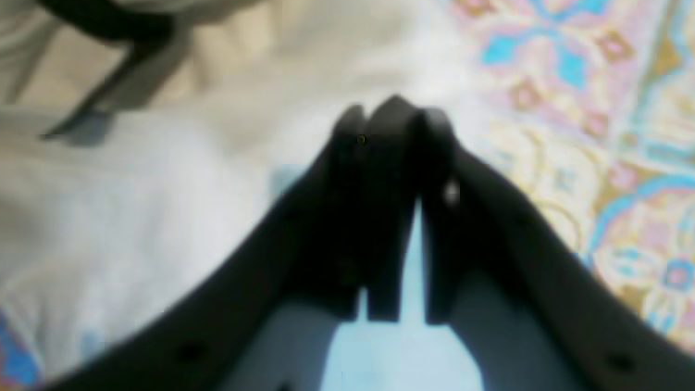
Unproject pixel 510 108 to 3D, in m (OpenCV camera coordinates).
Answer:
(0.068, -0.036, 0.203)

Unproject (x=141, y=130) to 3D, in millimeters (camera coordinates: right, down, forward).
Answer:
(-81, -26, 210)

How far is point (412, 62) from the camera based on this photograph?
20.2cm

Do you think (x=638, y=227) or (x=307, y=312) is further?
(x=638, y=227)

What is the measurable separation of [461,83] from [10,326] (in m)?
0.206

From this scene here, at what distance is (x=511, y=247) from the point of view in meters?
0.074

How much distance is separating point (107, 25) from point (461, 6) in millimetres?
139

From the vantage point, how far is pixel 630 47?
0.198 meters

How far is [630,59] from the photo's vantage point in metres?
0.198

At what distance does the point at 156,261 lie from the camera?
0.699 ft

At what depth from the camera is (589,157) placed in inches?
8.06

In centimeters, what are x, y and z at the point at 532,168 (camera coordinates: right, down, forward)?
(7.8, -1.2, 20.6)

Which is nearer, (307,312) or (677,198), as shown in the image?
(307,312)

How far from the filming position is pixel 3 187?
0.210m

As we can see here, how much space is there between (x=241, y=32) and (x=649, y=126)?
0.571 ft

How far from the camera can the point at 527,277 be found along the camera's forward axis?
0.068 metres

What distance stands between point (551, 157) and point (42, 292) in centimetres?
21.2

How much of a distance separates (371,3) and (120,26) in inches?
3.89

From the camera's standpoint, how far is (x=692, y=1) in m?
0.194

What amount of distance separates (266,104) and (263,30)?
0.098 feet
